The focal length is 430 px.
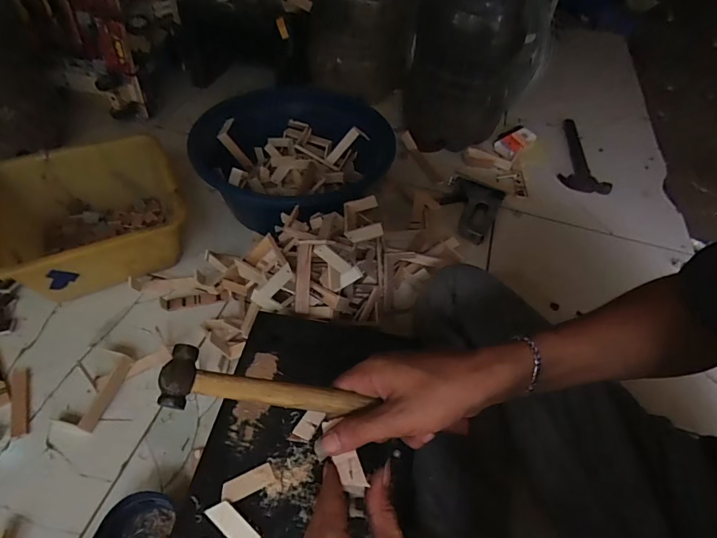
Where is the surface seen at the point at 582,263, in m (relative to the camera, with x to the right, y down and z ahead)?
(0.417, -0.009, 0.806)

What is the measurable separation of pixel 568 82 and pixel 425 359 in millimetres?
1259

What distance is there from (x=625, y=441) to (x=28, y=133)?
1.057 metres

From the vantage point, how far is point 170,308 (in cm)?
66.5

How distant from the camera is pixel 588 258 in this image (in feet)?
2.697

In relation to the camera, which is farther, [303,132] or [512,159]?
[512,159]

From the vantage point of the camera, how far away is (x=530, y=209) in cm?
89.2

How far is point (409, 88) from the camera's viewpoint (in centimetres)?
89.2

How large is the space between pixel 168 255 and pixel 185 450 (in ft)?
0.990

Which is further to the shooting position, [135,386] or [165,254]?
[165,254]

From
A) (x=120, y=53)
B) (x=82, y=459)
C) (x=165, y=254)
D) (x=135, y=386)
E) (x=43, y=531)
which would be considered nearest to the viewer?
(x=43, y=531)

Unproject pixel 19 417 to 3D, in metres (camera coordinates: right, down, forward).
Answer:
(-0.436, 0.190, 0.549)

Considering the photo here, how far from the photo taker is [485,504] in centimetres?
46.0

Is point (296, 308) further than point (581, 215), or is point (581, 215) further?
point (581, 215)

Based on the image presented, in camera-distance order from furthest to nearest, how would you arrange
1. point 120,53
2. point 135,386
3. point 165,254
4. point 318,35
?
point 318,35 > point 120,53 > point 165,254 > point 135,386

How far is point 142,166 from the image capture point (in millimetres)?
765

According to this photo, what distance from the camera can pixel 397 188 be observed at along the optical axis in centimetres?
87.4

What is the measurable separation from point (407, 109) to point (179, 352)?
31.18 inches

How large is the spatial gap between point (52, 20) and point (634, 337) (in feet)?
3.639

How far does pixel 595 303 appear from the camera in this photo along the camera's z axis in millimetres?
739

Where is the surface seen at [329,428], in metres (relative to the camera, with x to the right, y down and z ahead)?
(-0.023, 0.123, 0.333)

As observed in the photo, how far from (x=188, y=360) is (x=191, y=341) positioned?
12.64 inches

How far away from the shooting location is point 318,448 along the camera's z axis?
32.2 centimetres
